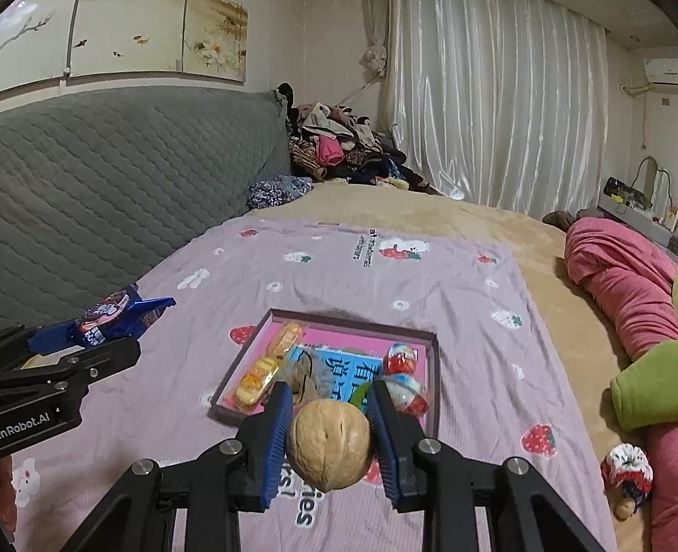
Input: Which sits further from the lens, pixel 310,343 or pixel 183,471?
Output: pixel 310,343
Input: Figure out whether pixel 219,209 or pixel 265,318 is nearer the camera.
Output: pixel 265,318
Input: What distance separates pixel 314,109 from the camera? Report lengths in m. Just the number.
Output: 1.852
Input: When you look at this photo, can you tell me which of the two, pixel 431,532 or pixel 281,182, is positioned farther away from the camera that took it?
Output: pixel 281,182
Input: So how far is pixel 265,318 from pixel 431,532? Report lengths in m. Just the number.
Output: 0.503
